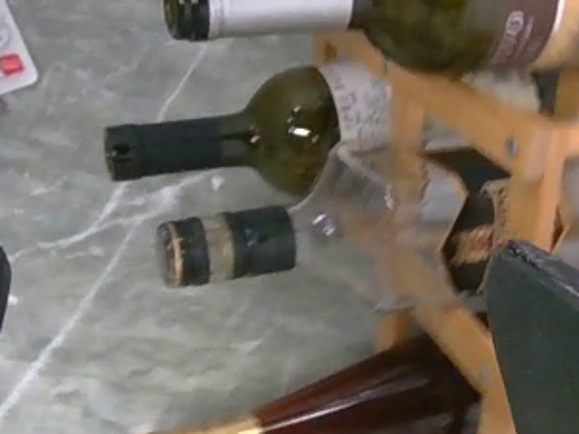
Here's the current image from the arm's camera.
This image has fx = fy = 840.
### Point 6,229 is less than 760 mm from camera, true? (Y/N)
Y.

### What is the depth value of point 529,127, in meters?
0.312 m.

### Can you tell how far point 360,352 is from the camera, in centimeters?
51.8 cm.

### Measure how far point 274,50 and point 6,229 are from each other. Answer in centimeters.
21.5 cm.

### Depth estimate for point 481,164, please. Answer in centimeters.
36.5 cm.

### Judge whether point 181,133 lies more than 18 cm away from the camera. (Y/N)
Y.

